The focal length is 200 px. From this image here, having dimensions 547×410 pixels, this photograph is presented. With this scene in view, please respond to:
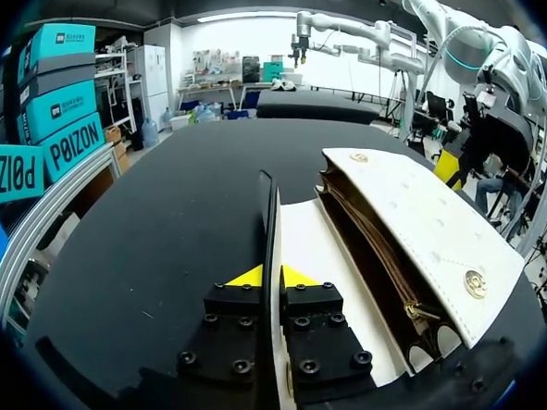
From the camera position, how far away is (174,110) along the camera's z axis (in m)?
3.75

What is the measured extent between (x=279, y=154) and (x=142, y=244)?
0.933 feet

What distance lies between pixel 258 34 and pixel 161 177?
4909 millimetres

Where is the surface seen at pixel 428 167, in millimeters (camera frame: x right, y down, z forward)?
(358, -82, 341)

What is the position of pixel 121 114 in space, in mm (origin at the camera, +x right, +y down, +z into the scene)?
(-2610, -1530, 2334)

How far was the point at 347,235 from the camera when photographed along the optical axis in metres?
0.17

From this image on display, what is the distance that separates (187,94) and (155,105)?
105.4 cm

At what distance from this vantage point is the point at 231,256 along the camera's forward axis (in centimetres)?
17.4

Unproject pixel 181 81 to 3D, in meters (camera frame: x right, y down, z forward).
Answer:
(-2.245, -2.985, 3.709)

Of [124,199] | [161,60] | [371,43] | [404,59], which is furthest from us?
[161,60]

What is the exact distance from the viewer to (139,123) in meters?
2.75

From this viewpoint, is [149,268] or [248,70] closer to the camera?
[149,268]

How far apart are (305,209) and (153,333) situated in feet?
0.64

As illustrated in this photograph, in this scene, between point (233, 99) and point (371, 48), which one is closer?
point (371, 48)

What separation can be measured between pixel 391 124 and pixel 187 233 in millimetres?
5773

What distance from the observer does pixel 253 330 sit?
0.07 m

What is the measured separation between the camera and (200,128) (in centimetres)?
56.1

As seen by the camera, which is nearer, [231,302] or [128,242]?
[231,302]

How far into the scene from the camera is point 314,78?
3.71 m

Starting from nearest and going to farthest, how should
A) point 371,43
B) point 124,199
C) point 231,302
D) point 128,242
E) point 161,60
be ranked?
1. point 231,302
2. point 128,242
3. point 124,199
4. point 371,43
5. point 161,60

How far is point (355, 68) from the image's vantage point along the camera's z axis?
11.448 feet

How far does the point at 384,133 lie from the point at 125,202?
0.70m

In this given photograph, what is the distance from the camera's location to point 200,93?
151.80 inches
